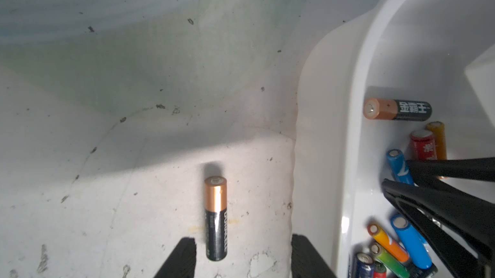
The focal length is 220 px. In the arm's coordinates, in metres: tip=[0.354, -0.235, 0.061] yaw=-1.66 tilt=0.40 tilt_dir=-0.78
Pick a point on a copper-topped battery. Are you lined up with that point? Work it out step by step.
Copper-topped battery: pixel (216, 181)
Spot straight below the gripper: (227, 195)
Offset right in the picture ≈ -0.006 m
Offset up in the picture ≈ 0.008 m
Picture right, in the arm's axes = (cos(yaw), sin(yaw)) = (cos(-1.66), sin(-1.66)) = (-0.089, -0.996)
Picture up, in the arm's axes = (-sin(yaw), cos(yaw)) = (0.996, -0.089)
Move = offset right × picture right + offset up × picture up = -0.006 × (-0.089, -0.996) + 0.008 × (0.996, -0.089) = (0.009, 0.005) m
Target = tip + move = (0.354, -0.235) + (0.009, 0.005) = (0.363, -0.230) m
Length of the move = √(0.009² + 0.005²) = 0.010 m
Lined up (within 0.02 m)? 0.010 < 0.02, so yes
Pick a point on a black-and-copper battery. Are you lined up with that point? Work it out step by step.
Black-and-copper battery: pixel (216, 223)
Spot straight below the gripper: (227, 195)
Offset right in the picture ≈ -0.007 m
Offset up in the picture ≈ -0.016 m
Picture right, in the arm's axes = (cos(yaw), sin(yaw)) = (cos(-1.66), sin(-1.66)) = (-0.089, -0.996)
Picture up, in the arm's axes = (-sin(yaw), cos(yaw)) = (0.996, -0.089)
Move = offset right × picture right + offset up × picture up = -0.007 × (-0.089, -0.996) + (-0.016) × (0.996, -0.089) = (-0.015, 0.008) m
Target = tip + move = (0.354, -0.235) + (-0.015, 0.008) = (0.339, -0.227) m
Length of the move = √((-0.015)² + 0.008²) = 0.017 m
Lined up (within 0.02 m)? 0.017 < 0.02, so yes
